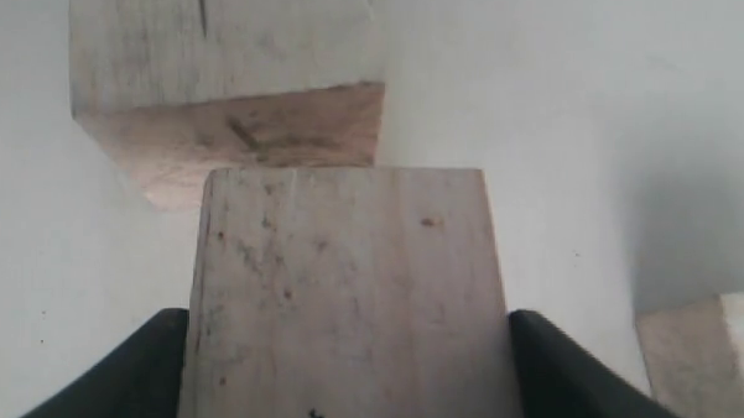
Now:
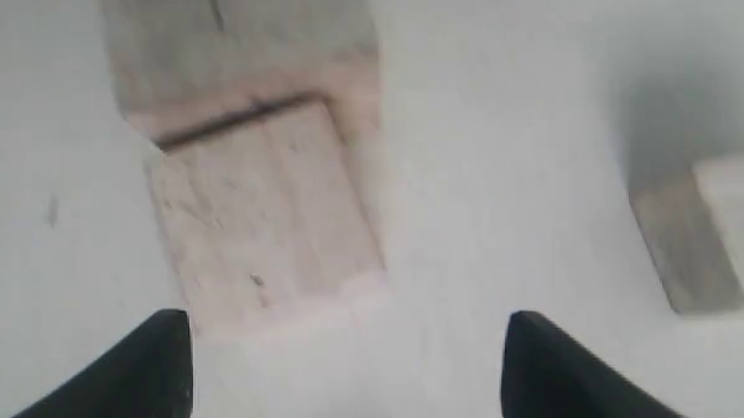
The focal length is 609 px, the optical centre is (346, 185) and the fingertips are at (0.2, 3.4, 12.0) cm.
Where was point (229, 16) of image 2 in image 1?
[216, 20]
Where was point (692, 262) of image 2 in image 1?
[704, 411]
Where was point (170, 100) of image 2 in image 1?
[135, 108]
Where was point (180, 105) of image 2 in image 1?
[145, 116]
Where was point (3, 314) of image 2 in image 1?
out of view
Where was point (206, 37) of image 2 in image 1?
[186, 40]
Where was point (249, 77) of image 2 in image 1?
[231, 97]
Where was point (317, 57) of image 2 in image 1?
[313, 85]
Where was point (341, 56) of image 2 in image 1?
[342, 90]
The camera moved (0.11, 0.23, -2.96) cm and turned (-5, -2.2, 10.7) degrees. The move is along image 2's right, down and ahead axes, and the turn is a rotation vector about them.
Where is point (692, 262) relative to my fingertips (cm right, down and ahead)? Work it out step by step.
Match in image 1: (704, 411)
Lens distortion: small
Corrected for the turn = (704, 411) rotated by (5, 2.2, -10.7) degrees = (758, 286)
Disparity in x = 758 - 692 = 66 px
Pixels from centre = 758 - 346 = 412 px
Depth = (focal length * move right - pixels from centre * move ahead) / disparity = (609 * 0.11 - 412 * (-2.96)) / 66 = (66.99 - (-1219.52)) / 66 = 1286.51 / 66 = 19.5 cm
Right of the camera = (x - centre x) * depth / focal length = (692 - 346) * 19.5 / 609 = 11.1 cm
Down from the camera = (y - centre y) * depth / focal length = (262 - 185) * 19.5 / 609 = 2.5 cm
Offset = (right, down, depth) - fingertips = (11.1, 2.5, 19.5) - (0.2, 3.4, 12.0) = (10.9, -0.9, 7.5) cm
Would the fingertips close on that exact spot? no
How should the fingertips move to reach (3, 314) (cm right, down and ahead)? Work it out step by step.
Match in image 1: out of view, so can't triangulate
Depth ~ 23.9 cm
Right of the camera ~ -13.3 cm
Down from the camera ~ 5.0 cm
Offset = (right, down, depth) - fingertips = (-13.3, 5.0, 23.9) - (0.2, 3.4, 12.0) = (-13.5, 1.6, 11.9) cm
Would the fingertips close on that exact spot? no
